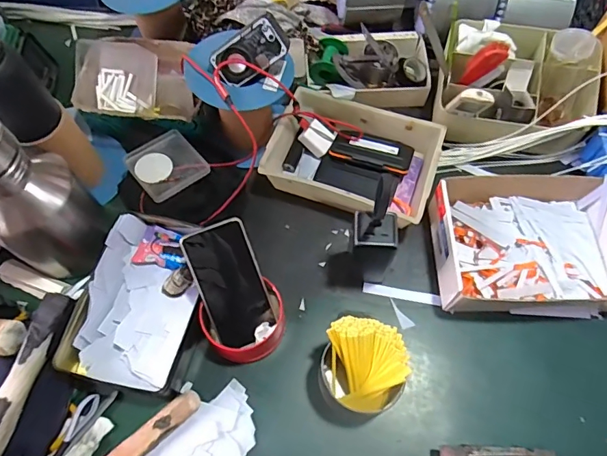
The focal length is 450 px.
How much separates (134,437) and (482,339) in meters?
0.458

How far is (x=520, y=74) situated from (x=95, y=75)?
652mm

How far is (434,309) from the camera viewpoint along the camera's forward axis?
2.054ft

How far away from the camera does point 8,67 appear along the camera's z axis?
0.516 meters

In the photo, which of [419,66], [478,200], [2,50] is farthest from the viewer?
[419,66]

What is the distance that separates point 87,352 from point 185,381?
128 millimetres

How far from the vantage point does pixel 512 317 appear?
0.623 metres

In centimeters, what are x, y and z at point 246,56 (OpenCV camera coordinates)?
(-7.8, -23.4, 61.6)

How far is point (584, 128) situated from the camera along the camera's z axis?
0.674 metres

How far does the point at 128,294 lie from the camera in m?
0.604

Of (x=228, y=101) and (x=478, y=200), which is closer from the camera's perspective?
(x=228, y=101)

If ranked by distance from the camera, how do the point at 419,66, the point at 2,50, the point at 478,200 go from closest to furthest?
the point at 2,50
the point at 478,200
the point at 419,66

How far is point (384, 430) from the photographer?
0.566 m

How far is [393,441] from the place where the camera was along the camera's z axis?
0.560m

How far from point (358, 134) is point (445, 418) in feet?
1.392

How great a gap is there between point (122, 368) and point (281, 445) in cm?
21.9

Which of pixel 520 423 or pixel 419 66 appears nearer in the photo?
pixel 520 423

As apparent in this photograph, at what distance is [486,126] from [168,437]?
2.170ft

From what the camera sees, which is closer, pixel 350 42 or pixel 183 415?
pixel 183 415

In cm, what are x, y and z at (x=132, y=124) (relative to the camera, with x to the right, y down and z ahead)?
(-26.2, -15.9, 69.7)

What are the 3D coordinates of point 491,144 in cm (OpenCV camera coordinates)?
(29.5, -13.1, 70.2)

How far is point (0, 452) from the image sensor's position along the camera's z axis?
518 mm

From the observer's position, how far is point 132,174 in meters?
0.694
